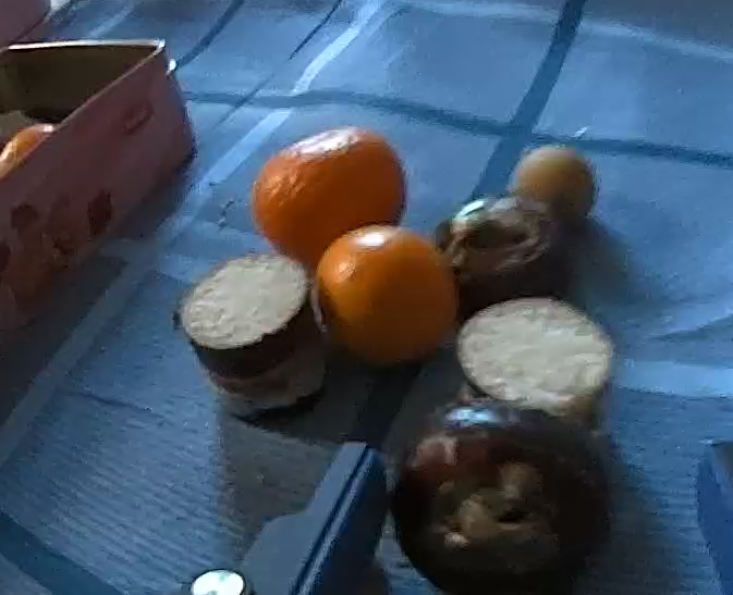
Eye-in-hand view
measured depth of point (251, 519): 0.149 metres.
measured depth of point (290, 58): 0.320 metres.
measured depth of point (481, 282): 0.169 metres.
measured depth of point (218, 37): 0.362 metres.
